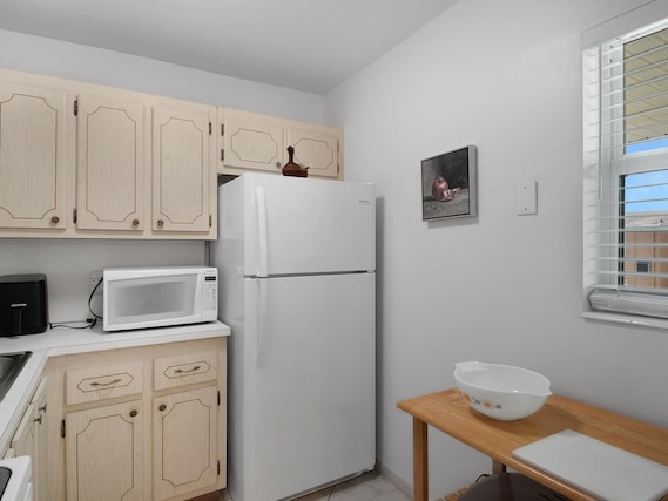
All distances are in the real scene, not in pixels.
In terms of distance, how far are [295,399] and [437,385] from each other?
2.37 feet

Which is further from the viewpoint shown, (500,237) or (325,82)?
(325,82)

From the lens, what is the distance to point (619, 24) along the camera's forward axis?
4.18 ft

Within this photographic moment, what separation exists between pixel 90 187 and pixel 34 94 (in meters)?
0.47

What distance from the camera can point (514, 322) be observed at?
164cm

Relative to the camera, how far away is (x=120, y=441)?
1900 millimetres

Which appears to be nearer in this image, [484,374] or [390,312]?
[484,374]

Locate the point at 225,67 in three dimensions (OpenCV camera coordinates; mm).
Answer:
(-681, -1156, 2570)

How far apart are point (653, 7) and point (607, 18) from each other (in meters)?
0.13

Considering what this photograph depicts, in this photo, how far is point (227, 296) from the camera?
2.22 metres

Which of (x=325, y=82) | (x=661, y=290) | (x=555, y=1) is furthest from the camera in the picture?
(x=325, y=82)

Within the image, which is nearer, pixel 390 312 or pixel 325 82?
pixel 390 312

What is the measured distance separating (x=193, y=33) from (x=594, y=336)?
2309 millimetres

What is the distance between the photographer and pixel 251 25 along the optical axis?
2.07 metres

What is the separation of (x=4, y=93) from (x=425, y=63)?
2.00 meters

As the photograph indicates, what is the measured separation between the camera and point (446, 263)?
197 cm

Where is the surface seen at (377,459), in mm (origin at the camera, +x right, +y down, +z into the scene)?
(263, 1260, 2445)

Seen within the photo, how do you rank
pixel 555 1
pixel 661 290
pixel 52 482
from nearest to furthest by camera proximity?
pixel 661 290, pixel 555 1, pixel 52 482

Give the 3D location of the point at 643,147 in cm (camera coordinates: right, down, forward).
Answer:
(103, -34, 133)

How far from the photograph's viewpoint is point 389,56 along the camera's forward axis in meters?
2.34

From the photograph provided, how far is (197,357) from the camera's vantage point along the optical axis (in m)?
2.07

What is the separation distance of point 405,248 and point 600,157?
1.04 metres

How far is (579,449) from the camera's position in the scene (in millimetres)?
1027
